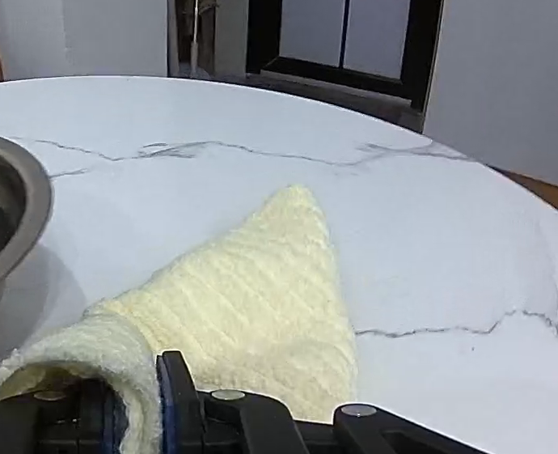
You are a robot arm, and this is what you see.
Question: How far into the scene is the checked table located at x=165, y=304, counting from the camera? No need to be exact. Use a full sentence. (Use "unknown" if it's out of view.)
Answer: unknown

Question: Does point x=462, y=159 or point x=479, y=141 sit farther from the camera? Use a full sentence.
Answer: In this photo, of point x=462, y=159 and point x=479, y=141, the more distant one is point x=479, y=141.

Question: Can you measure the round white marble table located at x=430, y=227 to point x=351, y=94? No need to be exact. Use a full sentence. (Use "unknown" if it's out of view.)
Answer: The actual distance between the round white marble table located at x=430, y=227 and point x=351, y=94 is close to 222 cm.

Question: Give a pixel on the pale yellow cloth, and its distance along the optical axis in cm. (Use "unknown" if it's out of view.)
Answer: x=251, y=300, 19 cm

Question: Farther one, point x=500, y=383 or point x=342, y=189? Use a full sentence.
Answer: For point x=500, y=383 versus point x=342, y=189, the deeper object is point x=342, y=189.

